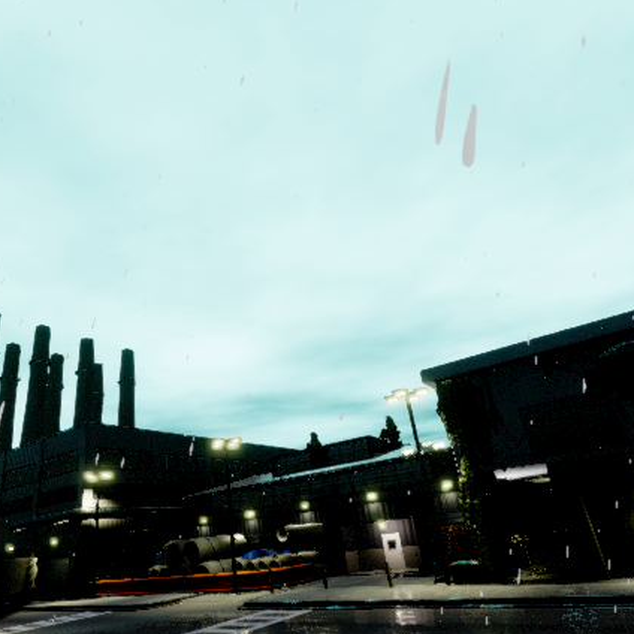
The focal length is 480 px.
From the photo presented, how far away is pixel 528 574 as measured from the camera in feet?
84.3

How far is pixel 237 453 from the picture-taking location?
60751 mm

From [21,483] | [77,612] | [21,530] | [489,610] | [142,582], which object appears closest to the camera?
[489,610]

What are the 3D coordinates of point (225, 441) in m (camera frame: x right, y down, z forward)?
(-6.88, 9.25, 34.13)

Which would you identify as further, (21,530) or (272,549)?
(21,530)

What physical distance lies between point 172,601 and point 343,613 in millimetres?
15155

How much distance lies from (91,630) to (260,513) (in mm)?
20890

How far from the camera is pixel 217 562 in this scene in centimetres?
3553

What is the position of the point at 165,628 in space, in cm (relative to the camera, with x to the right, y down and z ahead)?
(-692, 1415, 2054)

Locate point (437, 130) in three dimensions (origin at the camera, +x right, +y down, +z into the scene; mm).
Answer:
(329, -520, 1414)

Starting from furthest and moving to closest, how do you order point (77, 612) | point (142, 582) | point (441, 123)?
point (142, 582) → point (77, 612) → point (441, 123)

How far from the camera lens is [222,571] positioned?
35.0 metres

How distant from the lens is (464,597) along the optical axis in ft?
65.9

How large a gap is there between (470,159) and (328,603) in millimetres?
25409

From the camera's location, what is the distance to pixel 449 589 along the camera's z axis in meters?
22.6

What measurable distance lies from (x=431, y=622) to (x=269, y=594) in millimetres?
13427

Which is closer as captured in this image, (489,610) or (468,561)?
(489,610)

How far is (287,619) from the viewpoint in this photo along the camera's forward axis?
66.0ft

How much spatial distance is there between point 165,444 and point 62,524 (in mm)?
12734

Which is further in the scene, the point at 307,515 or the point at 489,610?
the point at 307,515

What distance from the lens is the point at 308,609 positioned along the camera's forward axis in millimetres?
22312

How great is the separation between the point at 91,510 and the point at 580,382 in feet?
127

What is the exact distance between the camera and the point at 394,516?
35.9m
